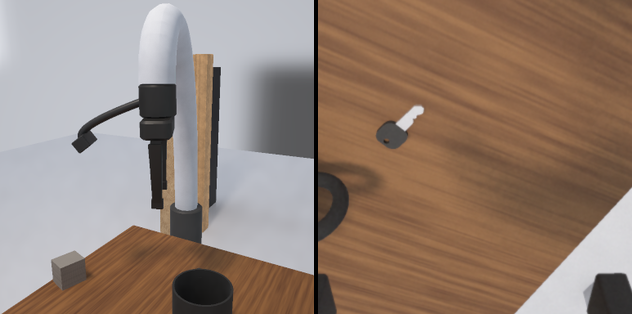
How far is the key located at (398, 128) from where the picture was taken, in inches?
11.9
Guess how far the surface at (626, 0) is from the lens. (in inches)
10.2
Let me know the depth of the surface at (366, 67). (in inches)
11.0
